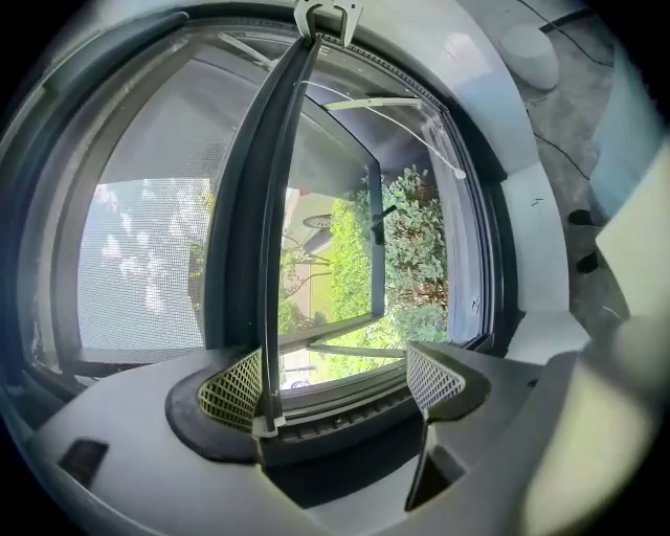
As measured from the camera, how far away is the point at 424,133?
16.10 inches

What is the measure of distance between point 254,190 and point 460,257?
0.447 m

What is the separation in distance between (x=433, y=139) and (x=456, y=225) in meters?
0.304

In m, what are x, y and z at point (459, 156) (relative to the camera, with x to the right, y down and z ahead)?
(0.321, -0.288, 0.297)

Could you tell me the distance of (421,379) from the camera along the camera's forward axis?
3.19 inches

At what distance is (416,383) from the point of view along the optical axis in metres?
0.087

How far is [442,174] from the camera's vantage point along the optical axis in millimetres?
375

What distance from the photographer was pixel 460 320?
0.327 meters

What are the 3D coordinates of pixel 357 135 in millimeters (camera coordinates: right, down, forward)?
(81, -480, 475)

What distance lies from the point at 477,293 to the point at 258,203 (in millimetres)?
441

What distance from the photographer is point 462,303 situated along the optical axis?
327 millimetres

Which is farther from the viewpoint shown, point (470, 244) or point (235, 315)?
point (470, 244)

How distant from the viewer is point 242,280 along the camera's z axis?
0.113 m

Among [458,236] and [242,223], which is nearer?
[242,223]

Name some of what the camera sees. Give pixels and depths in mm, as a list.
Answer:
- bar [251, 210]: 119 mm

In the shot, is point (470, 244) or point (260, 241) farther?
point (470, 244)

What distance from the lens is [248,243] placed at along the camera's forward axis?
11.6 centimetres

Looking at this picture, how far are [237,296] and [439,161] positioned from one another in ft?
1.927
